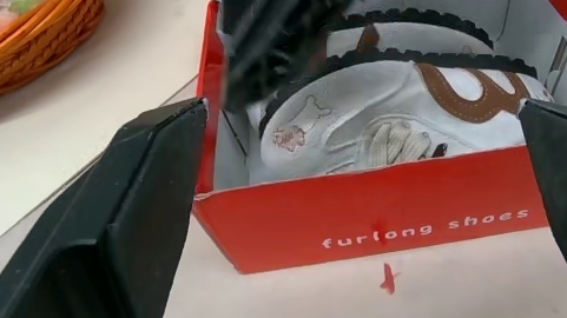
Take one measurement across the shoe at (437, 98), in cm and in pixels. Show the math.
True size ≈ 14.4 cm
Endpoints: (260, 124), (540, 84)
Size in the image = √((540 - 260)² + (124 - 84)²) = 283 px
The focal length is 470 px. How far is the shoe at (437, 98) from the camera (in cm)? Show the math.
Depth = focal length · true size / size in the image = 470 · 14.4 / 283 = 23.9 cm
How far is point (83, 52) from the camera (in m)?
0.402
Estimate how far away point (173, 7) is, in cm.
42.6
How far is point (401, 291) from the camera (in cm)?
22.4
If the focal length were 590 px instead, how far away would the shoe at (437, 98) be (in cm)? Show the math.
Depth = focal length · true size / size in the image = 590 · 14.4 / 283 = 30.0 cm
